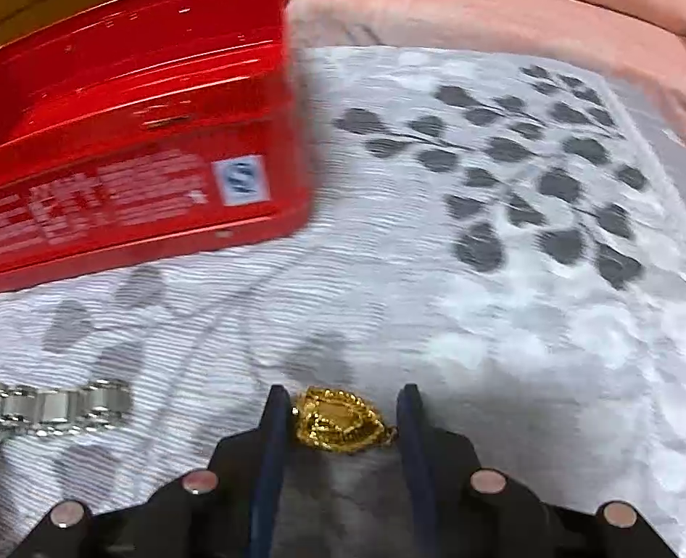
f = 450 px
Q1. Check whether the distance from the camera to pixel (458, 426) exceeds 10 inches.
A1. No.

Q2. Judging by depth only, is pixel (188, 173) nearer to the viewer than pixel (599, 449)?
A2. No.

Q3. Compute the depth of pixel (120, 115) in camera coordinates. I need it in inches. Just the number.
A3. 4.7

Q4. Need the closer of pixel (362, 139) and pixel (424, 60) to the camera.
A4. pixel (362, 139)

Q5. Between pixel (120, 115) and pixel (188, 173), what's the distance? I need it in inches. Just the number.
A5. 1.3

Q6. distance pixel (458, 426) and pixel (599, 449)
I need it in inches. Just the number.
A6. 1.8

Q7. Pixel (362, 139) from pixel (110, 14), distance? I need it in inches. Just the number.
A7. 9.2

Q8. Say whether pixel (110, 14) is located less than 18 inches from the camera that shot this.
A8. Yes.

